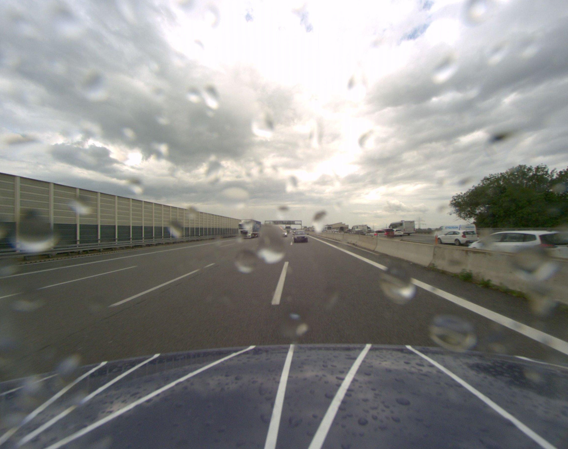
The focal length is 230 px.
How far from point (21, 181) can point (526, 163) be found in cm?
9620

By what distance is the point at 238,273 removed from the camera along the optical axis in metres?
8.75

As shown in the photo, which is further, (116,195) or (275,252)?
(116,195)

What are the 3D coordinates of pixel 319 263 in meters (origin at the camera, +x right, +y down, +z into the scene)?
(1.66, 1.81, 10.23)

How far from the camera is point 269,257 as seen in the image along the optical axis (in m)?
13.4

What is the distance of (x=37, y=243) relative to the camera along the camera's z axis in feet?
53.9

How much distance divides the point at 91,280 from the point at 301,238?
22100 mm

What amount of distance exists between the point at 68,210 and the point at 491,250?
29.1 m

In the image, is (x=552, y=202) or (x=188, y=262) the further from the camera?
(x=552, y=202)

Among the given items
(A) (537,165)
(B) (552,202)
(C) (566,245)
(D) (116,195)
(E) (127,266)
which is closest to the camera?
(C) (566,245)

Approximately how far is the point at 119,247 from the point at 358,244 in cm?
2183

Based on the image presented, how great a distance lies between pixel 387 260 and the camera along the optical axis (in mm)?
10378

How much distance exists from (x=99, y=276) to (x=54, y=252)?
34.9ft

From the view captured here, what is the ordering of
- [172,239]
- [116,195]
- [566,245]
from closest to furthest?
1. [566,245]
2. [116,195]
3. [172,239]

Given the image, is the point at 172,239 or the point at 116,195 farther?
the point at 172,239

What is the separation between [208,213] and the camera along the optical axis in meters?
47.6

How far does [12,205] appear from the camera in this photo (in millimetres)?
15244

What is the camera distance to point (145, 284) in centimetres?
770

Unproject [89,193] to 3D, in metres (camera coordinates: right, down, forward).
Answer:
(-17.09, -2.69, 20.71)

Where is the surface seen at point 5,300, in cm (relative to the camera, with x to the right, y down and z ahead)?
(-756, 208, 639)

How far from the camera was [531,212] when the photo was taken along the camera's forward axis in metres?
48.6

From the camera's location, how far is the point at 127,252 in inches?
828

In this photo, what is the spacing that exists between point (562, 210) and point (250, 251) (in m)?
71.4
